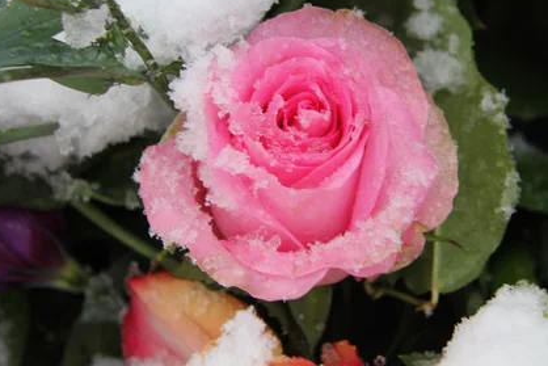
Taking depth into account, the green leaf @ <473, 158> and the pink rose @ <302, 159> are 5.7 cm apart.
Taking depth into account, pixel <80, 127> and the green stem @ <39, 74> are 7.3 cm apart.
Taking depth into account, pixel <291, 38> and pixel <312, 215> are 3.8 cm apart.
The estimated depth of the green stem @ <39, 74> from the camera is 23.4 cm.
